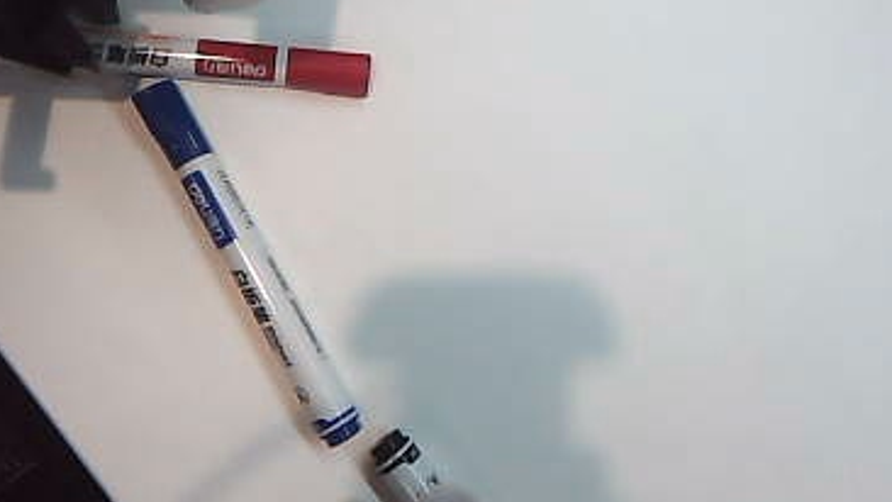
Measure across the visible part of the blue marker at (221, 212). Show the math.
True span ≈ 14.3 cm
Endpoints: (152, 87), (348, 440)
Span in the image = √((348 - 152)² + (440 - 87)²) = 404 px
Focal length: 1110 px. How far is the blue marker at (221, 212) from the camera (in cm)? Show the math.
Depth = focal length × true span / span in the image = 1110 × 14.3 / 404 = 39.3 cm
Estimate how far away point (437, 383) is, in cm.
41.0
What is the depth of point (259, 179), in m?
0.412
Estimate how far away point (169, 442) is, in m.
0.388
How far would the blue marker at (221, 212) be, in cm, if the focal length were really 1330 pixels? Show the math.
Depth = focal length × true span / span in the image = 1330 × 14.3 / 404 = 47.1 cm
